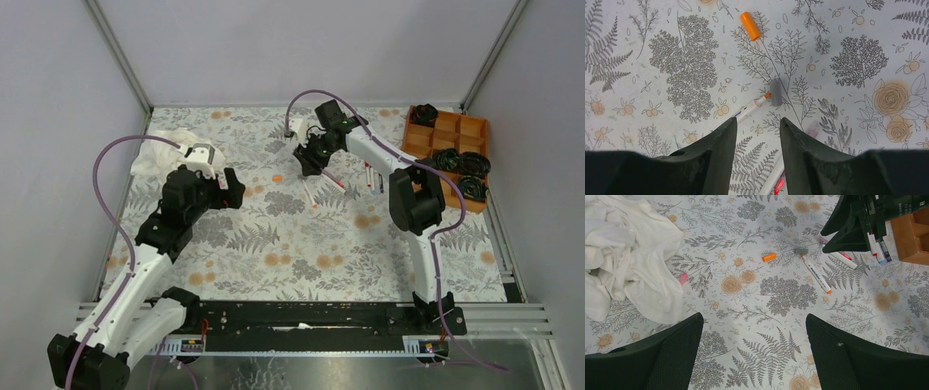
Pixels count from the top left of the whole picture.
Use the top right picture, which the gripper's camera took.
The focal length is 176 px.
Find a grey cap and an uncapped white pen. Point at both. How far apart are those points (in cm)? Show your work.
Grey cap: at (775, 92), depth ≈ 20.9 cm
Uncapped white pen: at (751, 107), depth ≈ 21.8 cm
Gap across the image ≈ 3.4 cm
Depth gap = 21.8 - 20.9 = 0.9 cm
Straight-line distance = √(gap across the image² + depth gap²) = √(3.4² + 0.9²) = 3.5 cm
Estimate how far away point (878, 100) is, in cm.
20.6
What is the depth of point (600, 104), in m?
0.235
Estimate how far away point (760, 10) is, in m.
0.200
